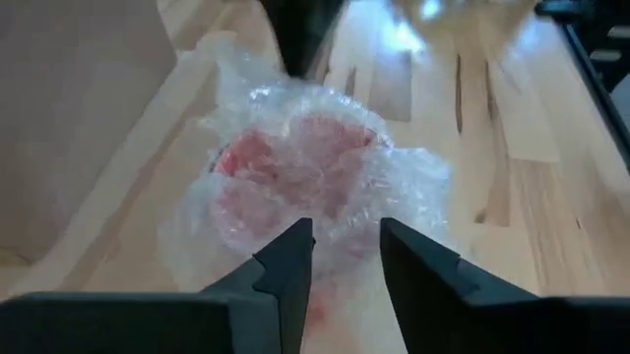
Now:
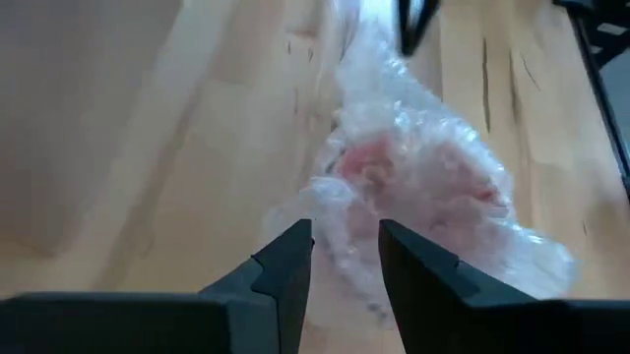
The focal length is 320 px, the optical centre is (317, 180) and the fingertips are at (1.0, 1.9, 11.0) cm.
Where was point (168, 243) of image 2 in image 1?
[132, 251]
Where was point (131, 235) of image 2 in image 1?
[101, 244]
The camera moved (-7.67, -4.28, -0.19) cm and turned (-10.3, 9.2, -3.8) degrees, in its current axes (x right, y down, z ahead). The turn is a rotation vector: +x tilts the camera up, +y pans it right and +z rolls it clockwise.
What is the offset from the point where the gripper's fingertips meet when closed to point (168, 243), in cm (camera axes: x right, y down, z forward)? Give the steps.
Same point in image 1: (132, 251)
Lens distortion: small
Without the rotation = (132, 251) rotated by (10.3, -9.2, 3.8) degrees = (58, 182)
Disparity in x = 58 - 168 = -110 px
Pixels from centre = 58 - 317 = -259 px
Depth = (focal length * move right - pixels from centre * move ahead) / disparity = (320 * (-7.67) - (-259) * (-0.19)) / (-110) = (-2454.4 - 49.21) / (-110) = -2503.61 / (-110) = 22.8 cm
Right of the camera = (x - centre x) * depth / focal length = (168 - 317) * 22.8 / 320 = -10.6 cm
Down from the camera = (y - centre y) * depth / focal length = (243 - 180) * 22.8 / 320 = 4.5 cm
From the fingertips = (right, down, depth) - fingertips = (-10.6, 4.5, 22.8) - (1.0, 1.9, 11.0) = (-11.6, 2.6, 11.8) cm
Between the fingers? no
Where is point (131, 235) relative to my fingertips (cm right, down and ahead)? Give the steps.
Same point in image 1: (101, 244)
Lens distortion: small
Without the rotation = (101, 244) rotated by (10.3, -9.2, 3.8) degrees = (19, 172)
Disparity in x = 19 - 131 = -112 px
Pixels from centre = 19 - 317 = -298 px
Depth = (focal length * move right - pixels from centre * move ahead) / disparity = (320 * (-7.67) - (-298) * (-0.19)) / (-112) = (-2454.4 - 56.62) / (-112) = -2511.02 / (-112) = 22.4 cm
Right of the camera ~ -13.2 cm
Down from the camera ~ 3.9 cm
From the fingertips = (right, down, depth) - fingertips = (-13.2, 3.9, 22.4) - (1.0, 1.9, 11.0) = (-14.2, 2.0, 11.4) cm
Between the fingers? no
